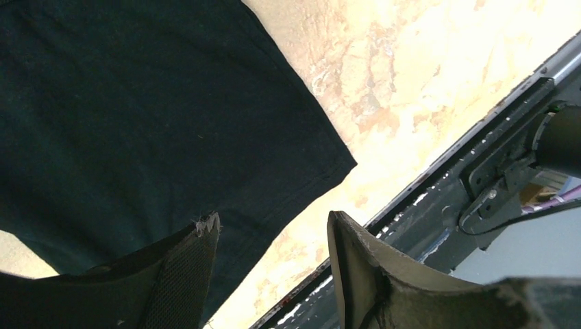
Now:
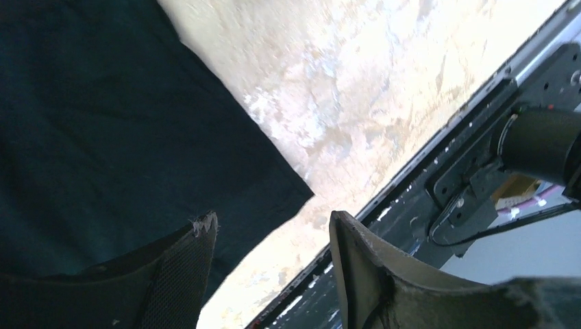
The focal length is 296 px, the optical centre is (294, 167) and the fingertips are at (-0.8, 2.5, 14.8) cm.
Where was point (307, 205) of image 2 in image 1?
[351, 178]
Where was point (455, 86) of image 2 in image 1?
[498, 79]
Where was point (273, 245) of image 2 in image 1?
[315, 215]
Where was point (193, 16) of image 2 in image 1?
out of view
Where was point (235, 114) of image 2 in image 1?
[290, 79]
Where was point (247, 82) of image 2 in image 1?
[314, 53]
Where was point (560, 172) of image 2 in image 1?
out of view
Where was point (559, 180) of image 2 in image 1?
out of view
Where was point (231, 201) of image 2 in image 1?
[278, 165]
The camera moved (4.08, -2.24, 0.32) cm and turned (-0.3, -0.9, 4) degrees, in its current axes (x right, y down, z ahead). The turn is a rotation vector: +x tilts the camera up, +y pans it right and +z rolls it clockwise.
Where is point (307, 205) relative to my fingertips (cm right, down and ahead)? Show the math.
Same point in image 1: (351, 178)
Lens distortion: small
Without the rotation = (351, 178) rotated by (0.3, 0.9, -4) degrees = (356, 172)
Disparity in x = 356 - 307 = 49 px
Pixels from centre = 356 - 294 = 62 px
Depth = (focal length · move right - pixels from centre · move ahead) / disparity = (296 · 4.08 - 62 · 0.32) / 49 = (1207.68 - 19.84) / 49 = 1187.84 / 49 = 24.2 cm
Right of the camera = (x - centre x) · depth / focal length = (307 - 294) · 24.2 / 296 = 1.1 cm
Down from the camera = (y - centre y) · depth / focal length = (205 - 167) · 24.2 / 296 = 3.1 cm
From the fingertips = (right, down, depth) - fingertips = (1.1, 3.1, 24.2) - (-0.8, 2.5, 14.8) = (1.9, 0.6, 9.4) cm
Between the fingers? no
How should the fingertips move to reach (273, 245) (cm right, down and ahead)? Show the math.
Same point in image 1: (315, 215)
Lens distortion: small
Without the rotation = (315, 215) rotated by (0.3, 0.9, -4) degrees = (323, 212)
Disparity in x = 323 - 273 = 50 px
Pixels from centre = 323 - 294 = 29 px
Depth = (focal length · move right - pixels from centre · move ahead) / disparity = (296 · 4.08 - 29 · 0.32) / 50 = (1207.68 - 9.28) / 50 = 1198.4 / 50 = 24.0 cm
Right of the camera = (x - centre x) · depth / focal length = (273 - 294) · 24.0 / 296 = -1.7 cm
Down from the camera = (y - centre y) · depth / focal length = (245 - 167) · 24.0 / 296 = 6.3 cm
From the fingertips = (right, down, depth) - fingertips = (-1.7, 6.3, 24.0) - (-0.8, 2.5, 14.8) = (-0.9, 3.8, 9.2) cm
Between the fingers? no
